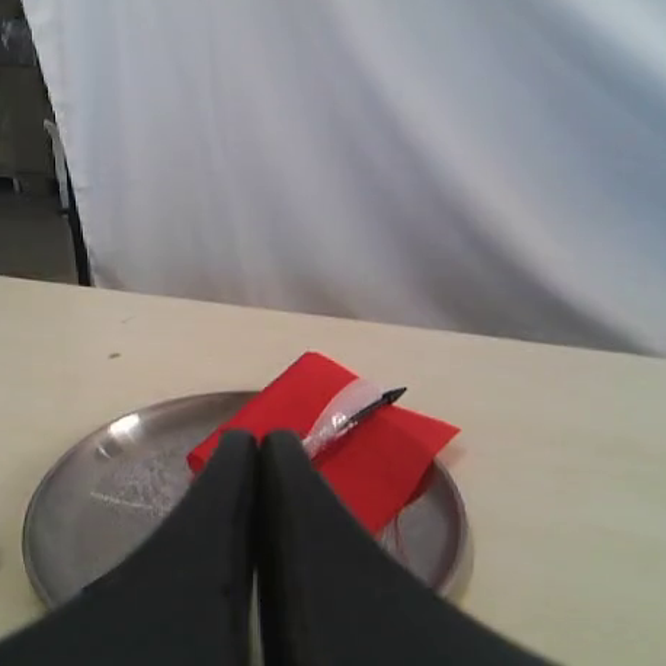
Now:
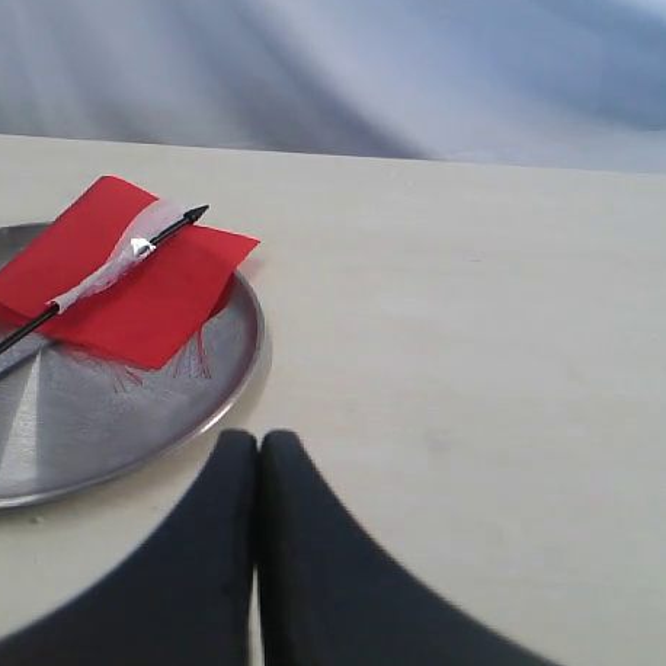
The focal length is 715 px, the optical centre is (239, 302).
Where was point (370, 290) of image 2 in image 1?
[581, 494]
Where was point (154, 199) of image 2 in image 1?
[355, 378]
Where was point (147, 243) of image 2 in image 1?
[347, 420]
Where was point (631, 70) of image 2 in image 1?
out of view
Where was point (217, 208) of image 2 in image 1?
[414, 389]
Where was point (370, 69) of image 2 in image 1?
[572, 252]
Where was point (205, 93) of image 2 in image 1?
[398, 268]
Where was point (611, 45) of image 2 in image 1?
out of view
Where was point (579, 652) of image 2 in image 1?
out of view
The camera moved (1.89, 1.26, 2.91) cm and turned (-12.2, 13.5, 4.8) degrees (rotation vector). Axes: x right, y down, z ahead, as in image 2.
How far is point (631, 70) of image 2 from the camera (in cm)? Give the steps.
Same point in image 1: out of view, so can't triangulate
Estimated depth ≈ 99.7 cm
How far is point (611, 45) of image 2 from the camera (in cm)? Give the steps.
Same point in image 1: out of view, so can't triangulate
Estimated depth ≈ 98.4 cm
